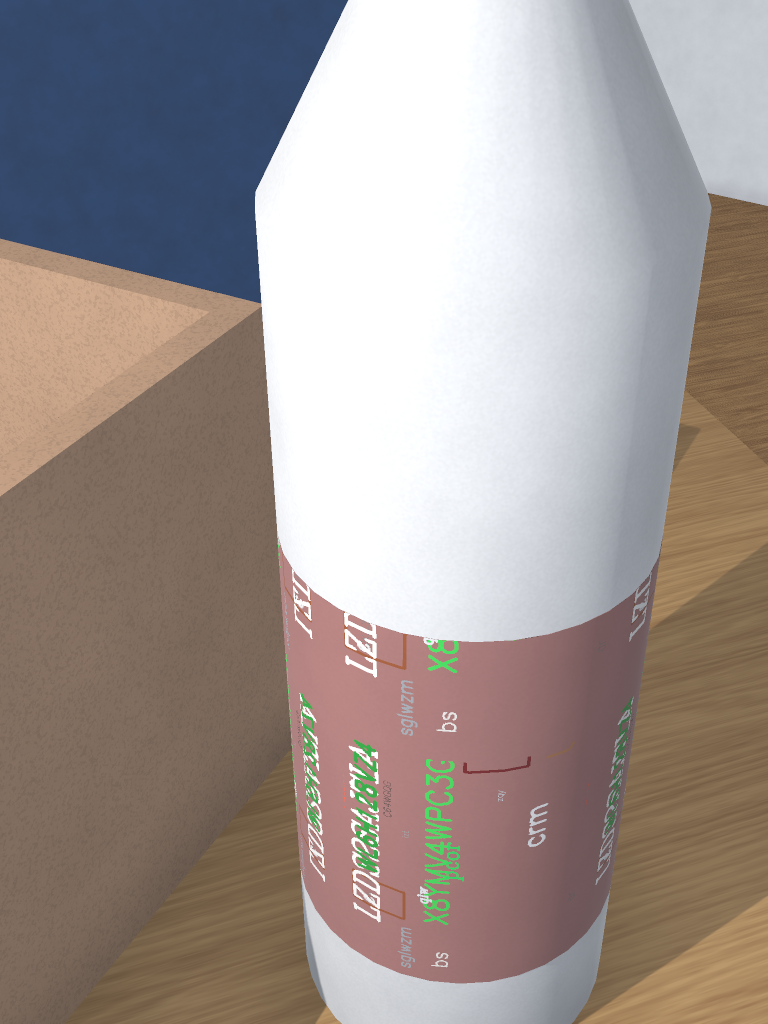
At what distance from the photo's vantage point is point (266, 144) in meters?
2.344

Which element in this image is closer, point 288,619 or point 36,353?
point 288,619

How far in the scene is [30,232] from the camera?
2.284 metres

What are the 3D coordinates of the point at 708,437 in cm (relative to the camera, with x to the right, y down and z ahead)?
(15.5, -3.6, 61.0)

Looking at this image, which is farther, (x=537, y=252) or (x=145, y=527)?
(x=145, y=527)

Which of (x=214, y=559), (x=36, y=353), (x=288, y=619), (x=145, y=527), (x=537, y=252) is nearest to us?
(x=537, y=252)

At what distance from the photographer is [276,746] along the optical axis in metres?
0.436

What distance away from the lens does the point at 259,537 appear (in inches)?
15.12

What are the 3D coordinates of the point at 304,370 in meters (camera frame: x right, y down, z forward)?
(-0.015, -0.027, 0.240)

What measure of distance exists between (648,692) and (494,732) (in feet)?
0.686

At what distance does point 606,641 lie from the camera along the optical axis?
10.67 inches

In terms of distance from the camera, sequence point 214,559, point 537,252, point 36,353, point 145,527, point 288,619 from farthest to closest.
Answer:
1. point 36,353
2. point 214,559
3. point 145,527
4. point 288,619
5. point 537,252

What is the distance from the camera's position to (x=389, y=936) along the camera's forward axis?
321 mm

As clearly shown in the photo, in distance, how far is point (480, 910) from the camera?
308 mm

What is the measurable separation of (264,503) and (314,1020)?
0.487 feet

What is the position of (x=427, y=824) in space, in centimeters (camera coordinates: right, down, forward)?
(1.0, 7.1, 29.2)

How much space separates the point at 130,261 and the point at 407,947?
86.18 inches

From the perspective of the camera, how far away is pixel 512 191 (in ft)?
0.693

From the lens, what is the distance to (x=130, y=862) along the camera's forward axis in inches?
14.53

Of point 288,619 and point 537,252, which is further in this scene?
point 288,619

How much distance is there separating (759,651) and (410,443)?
295 millimetres

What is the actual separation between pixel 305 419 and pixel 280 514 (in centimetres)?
3.6

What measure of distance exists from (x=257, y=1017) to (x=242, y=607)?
4.61 inches
